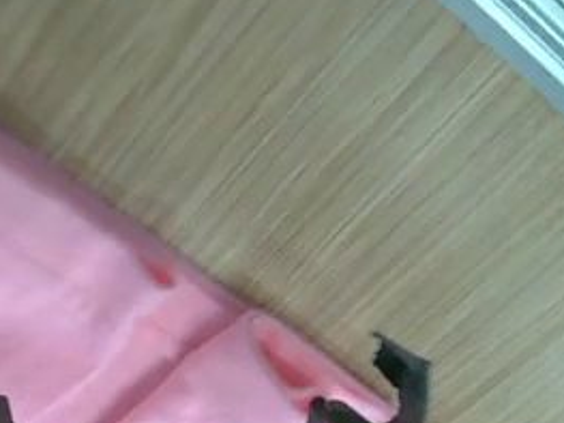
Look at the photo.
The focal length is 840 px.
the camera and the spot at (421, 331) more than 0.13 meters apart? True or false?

true

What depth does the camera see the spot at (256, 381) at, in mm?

About 207 millimeters.

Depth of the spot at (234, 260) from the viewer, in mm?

203 millimeters or so.

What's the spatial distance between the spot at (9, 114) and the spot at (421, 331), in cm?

About 11.3 centimeters, straight-line.

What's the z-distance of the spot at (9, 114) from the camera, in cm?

The depth is 18.1 centimeters.

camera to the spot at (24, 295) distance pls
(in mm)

About 200 millimeters.

